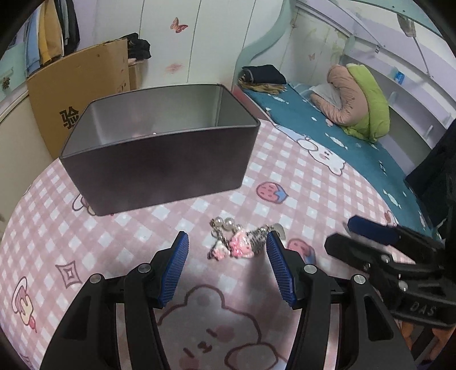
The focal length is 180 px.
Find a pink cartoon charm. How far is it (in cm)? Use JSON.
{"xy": [239, 243], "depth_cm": 12.1}
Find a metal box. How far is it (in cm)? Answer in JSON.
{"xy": [156, 145], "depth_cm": 9.7}
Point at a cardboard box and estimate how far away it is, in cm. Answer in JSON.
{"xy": [103, 76], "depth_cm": 41.7}
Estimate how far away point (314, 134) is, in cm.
89.0
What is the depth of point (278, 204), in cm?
16.2
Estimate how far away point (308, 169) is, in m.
0.205
